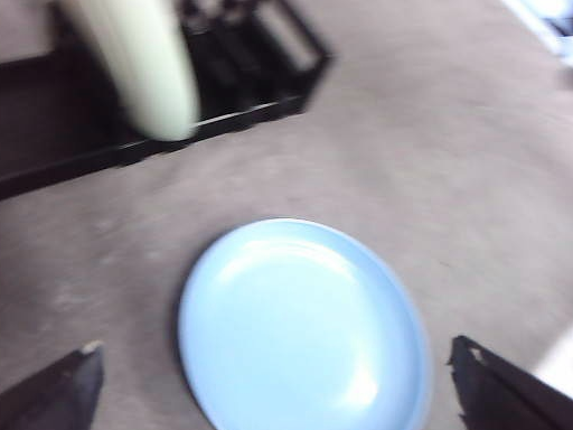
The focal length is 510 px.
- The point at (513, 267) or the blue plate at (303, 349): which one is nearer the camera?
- The blue plate at (303, 349), it seems.
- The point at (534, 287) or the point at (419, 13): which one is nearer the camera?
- The point at (534, 287), it seems.
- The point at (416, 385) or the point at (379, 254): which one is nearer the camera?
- The point at (416, 385), it seems.
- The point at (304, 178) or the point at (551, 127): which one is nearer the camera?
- The point at (304, 178), it seems.
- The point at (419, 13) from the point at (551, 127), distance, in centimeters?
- About 24.6 cm, straight-line.
